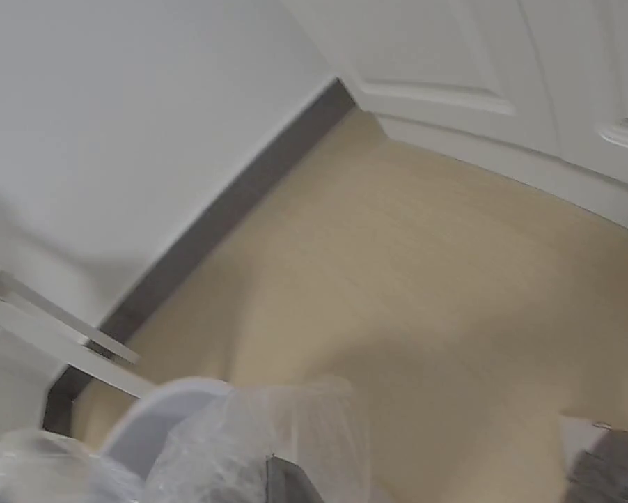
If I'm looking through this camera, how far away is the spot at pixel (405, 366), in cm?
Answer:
41.3 centimetres
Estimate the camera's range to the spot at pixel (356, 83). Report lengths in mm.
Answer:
591 millimetres
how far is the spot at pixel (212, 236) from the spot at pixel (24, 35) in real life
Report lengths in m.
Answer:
0.605 metres
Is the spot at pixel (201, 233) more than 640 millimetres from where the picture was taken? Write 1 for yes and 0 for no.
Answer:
1
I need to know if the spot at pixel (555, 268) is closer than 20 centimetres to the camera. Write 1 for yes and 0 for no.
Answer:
0
